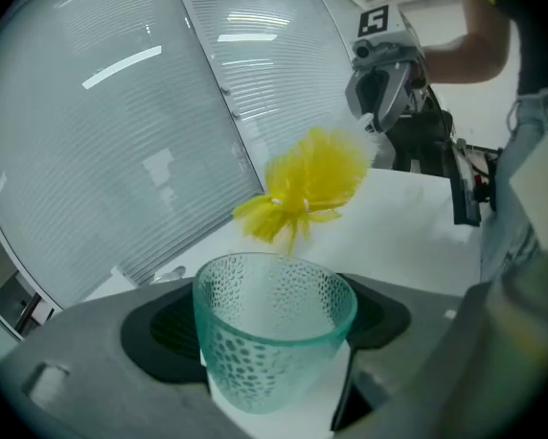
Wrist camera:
### What is the distance between the camera and pixel x=339, y=230, in inches? Leave out the unit.
11.9

### Estimate how far from the lens pixel x=155, y=257 is. Report lengths in inches. Leave out the unit.
17.4

### the depth at pixel x=337, y=225, in inches? Leave out the unit.
12.5

### Please compute the straight-line distance between pixel x=274, y=77 and pixel x=332, y=81. Report lengths in inches. Leave out the unit.
18.4

### distance camera pixel x=332, y=81
Report lengths in inches. Leave out the unit.
24.9

### closer one? pixel x=274, y=77 / pixel x=226, y=95
pixel x=226, y=95

